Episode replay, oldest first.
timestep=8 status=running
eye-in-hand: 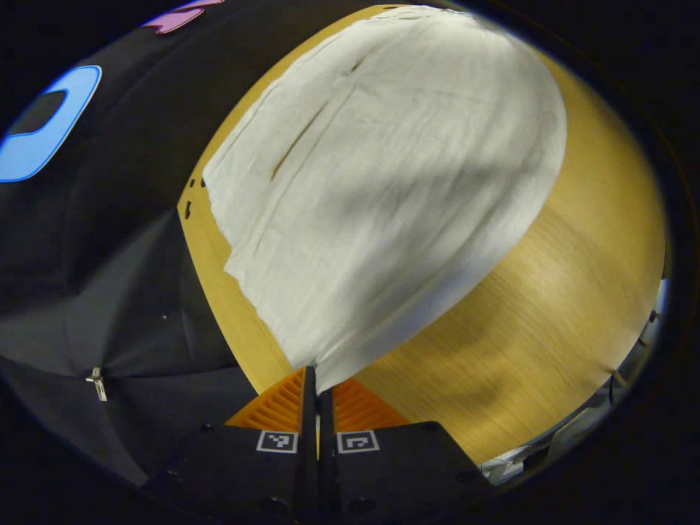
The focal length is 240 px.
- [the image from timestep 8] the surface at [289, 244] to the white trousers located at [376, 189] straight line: 9.7 cm
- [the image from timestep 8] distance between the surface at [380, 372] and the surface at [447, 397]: 5.6 cm
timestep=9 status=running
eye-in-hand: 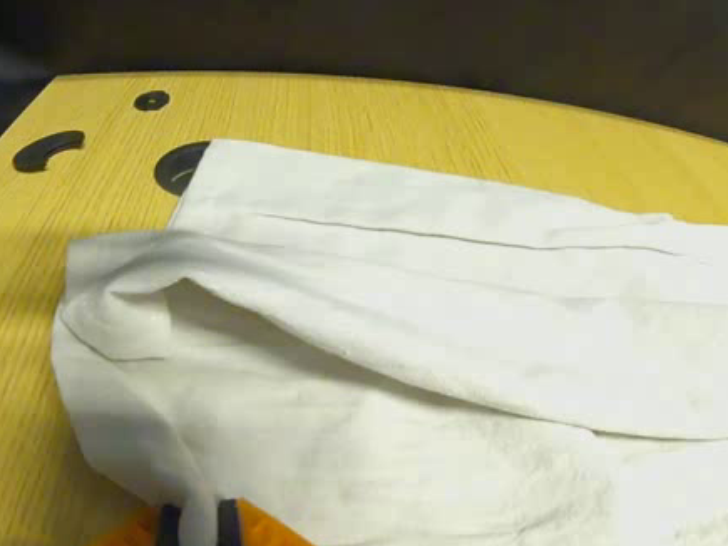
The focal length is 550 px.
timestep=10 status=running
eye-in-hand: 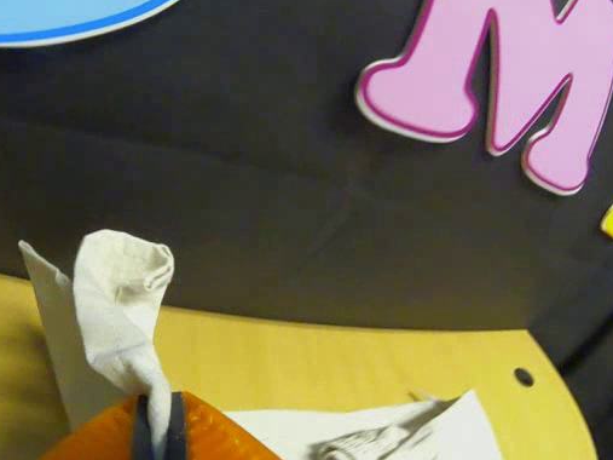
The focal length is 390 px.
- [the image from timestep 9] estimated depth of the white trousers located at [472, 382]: 16.6 cm
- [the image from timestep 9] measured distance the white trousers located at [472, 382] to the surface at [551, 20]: 27.3 cm
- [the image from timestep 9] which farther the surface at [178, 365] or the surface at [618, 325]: the surface at [618, 325]
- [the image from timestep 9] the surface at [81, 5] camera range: 26.2 cm
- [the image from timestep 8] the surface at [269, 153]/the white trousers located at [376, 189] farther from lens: the surface at [269, 153]
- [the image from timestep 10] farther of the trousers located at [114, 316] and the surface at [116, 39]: the surface at [116, 39]
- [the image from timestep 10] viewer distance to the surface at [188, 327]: 44.2 cm
